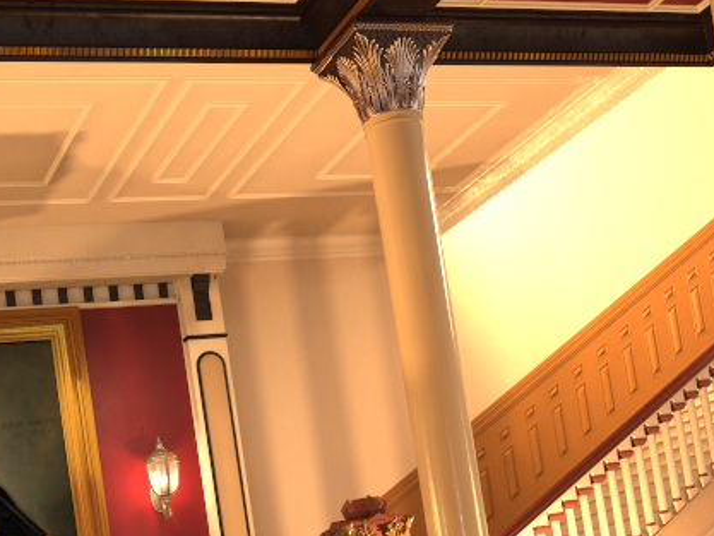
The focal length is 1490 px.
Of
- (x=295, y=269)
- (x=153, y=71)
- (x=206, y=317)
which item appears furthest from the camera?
(x=295, y=269)

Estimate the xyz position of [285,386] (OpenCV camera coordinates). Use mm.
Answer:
(-660, 1100, 13957)

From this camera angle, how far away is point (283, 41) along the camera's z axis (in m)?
9.44

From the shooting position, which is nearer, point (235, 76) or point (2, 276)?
point (235, 76)

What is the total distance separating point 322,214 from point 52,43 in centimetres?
530

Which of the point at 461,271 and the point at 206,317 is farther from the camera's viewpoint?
the point at 461,271

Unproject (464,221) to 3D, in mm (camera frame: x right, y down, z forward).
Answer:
(1063, -432, 15269)

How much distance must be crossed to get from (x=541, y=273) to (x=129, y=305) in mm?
4441

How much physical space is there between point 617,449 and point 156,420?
4384 mm

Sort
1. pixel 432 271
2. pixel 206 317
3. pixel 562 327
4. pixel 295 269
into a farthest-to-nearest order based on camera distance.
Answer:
pixel 562 327 → pixel 295 269 → pixel 206 317 → pixel 432 271

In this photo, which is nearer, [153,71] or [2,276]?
[153,71]

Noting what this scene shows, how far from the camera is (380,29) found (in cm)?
906

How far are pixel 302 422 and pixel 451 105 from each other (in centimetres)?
360

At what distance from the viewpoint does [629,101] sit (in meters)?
16.5

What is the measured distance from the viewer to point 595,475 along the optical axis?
10467 millimetres

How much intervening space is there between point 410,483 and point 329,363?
1.38 metres

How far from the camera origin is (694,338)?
15949mm

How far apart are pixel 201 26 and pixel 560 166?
24.2ft

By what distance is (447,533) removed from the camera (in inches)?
333

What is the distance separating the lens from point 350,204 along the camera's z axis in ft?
45.0

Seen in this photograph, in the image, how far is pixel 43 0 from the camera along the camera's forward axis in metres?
8.76

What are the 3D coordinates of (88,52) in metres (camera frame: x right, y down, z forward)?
(-1.57, -1.21, 8.93)

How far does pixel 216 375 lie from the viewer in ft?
43.8
